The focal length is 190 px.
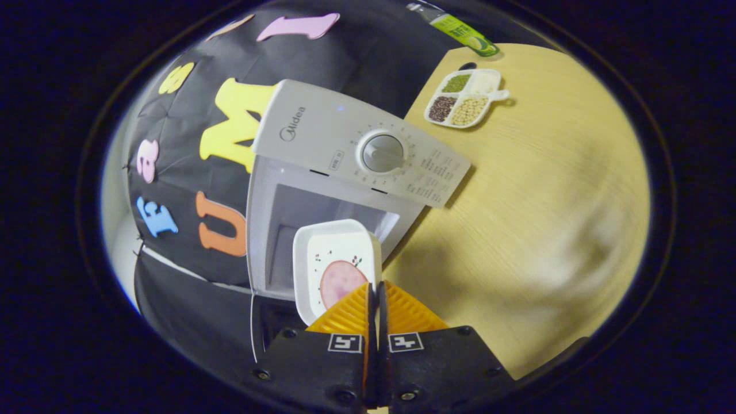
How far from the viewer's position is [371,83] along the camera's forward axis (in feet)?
1.923

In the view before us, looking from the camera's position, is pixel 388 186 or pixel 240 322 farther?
pixel 240 322

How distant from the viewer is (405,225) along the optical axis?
0.366 meters

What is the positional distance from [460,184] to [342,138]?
0.227m

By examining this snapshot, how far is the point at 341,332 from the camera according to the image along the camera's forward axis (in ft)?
0.252

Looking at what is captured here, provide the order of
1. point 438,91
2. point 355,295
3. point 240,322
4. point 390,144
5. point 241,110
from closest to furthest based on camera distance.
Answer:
point 355,295, point 390,144, point 438,91, point 241,110, point 240,322

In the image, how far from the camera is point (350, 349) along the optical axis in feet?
0.183

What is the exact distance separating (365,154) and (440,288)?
0.273m

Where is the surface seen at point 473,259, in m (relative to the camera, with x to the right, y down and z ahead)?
(0.158, 0.083, 0.242)

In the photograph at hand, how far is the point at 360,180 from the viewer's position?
0.759ft

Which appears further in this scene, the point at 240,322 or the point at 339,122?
the point at 240,322

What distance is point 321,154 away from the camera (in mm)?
196

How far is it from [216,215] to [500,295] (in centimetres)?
97.8

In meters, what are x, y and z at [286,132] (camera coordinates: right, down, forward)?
(-0.093, -0.099, 0.169)

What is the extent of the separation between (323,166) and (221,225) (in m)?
0.760

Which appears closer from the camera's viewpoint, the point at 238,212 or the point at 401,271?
the point at 401,271

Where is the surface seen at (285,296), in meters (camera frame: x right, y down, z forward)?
(-0.224, 0.253, 0.395)

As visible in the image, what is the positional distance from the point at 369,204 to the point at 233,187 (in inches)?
26.15

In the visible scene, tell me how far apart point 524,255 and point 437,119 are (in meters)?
0.375

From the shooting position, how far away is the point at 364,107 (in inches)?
6.84

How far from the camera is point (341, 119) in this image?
0.578 ft

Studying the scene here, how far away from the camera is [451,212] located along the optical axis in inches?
12.18

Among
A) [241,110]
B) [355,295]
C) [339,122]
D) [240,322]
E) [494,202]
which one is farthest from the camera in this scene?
[240,322]
